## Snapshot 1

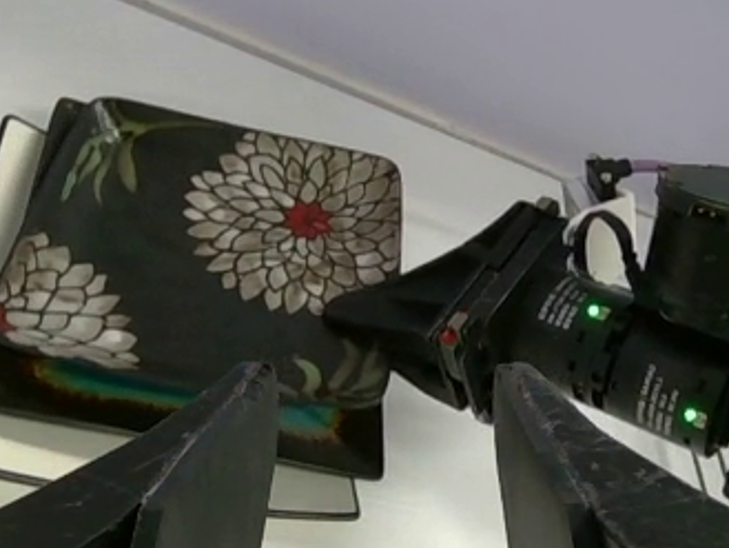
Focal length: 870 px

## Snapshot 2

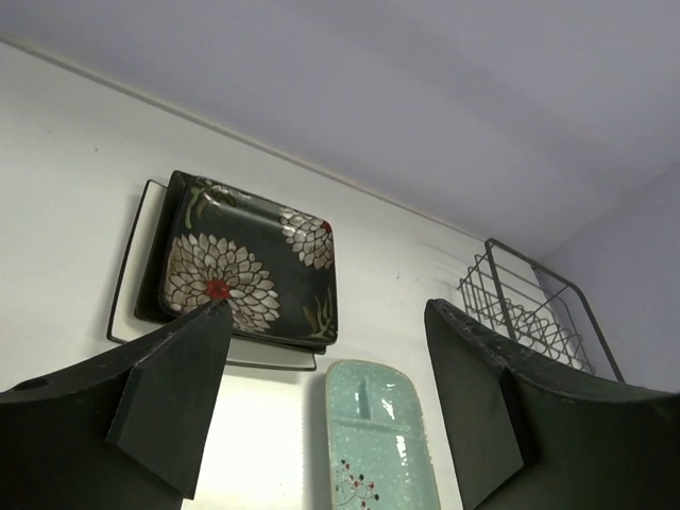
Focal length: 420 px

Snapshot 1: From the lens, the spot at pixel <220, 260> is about 46.7 centimeters away.
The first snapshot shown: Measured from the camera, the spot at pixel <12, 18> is 57.6 centimeters away.
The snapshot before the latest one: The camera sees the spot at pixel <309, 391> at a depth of 44.2 centimeters.
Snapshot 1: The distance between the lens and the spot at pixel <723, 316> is 30.3 centimeters.
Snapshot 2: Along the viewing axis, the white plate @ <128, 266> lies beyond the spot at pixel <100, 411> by 34.3 centimeters.
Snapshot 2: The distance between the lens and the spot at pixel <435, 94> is 68.5 centimeters.
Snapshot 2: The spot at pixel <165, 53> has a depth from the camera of 58.9 centimeters.
